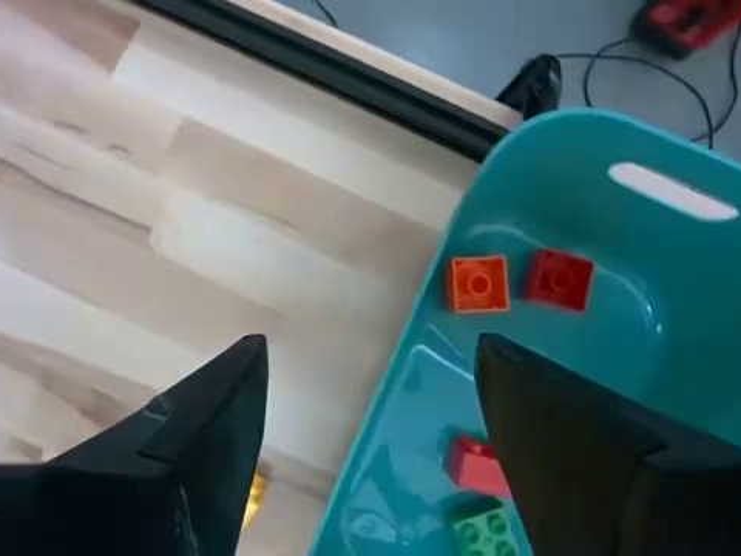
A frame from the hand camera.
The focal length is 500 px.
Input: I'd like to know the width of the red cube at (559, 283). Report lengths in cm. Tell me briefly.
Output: The red cube at (559, 283) is approximately 3.7 cm in width.
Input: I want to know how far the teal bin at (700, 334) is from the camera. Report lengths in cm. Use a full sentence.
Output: From the viewpoint of this photo, the teal bin at (700, 334) is 28.8 cm away.
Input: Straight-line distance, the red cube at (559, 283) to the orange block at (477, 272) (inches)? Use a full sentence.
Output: A straight line from the red cube at (559, 283) to the orange block at (477, 272) would be 1.9 in long.
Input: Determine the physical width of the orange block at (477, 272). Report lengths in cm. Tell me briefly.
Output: For the orange block at (477, 272), the width is 3.6 cm.
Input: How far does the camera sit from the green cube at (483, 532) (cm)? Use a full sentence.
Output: The range from the camera to the green cube at (483, 532) is 28.9 cm.
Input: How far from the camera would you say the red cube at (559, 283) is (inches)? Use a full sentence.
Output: The range from the camera to the red cube at (559, 283) is 11.7 in.
